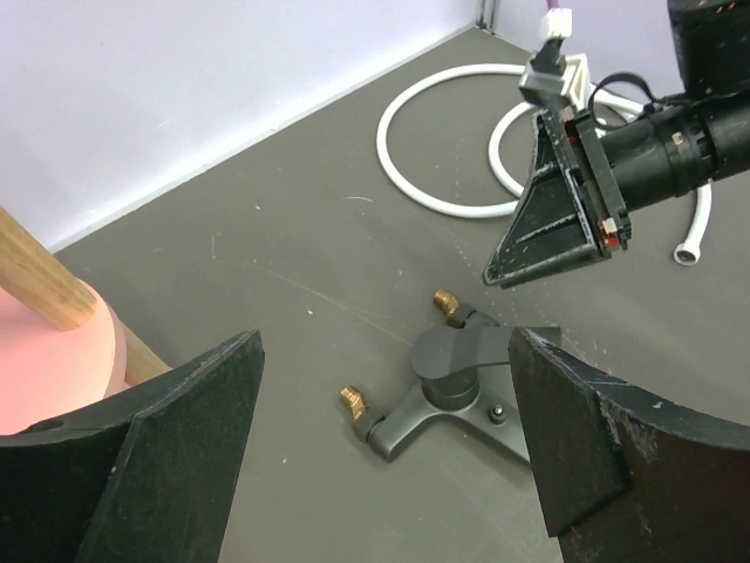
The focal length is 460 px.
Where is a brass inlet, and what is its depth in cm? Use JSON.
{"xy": [349, 395], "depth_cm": 43.6}
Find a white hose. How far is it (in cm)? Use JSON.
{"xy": [628, 108], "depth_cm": 64.9}
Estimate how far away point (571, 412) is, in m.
0.098
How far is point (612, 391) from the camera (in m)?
0.092
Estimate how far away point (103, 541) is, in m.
0.070
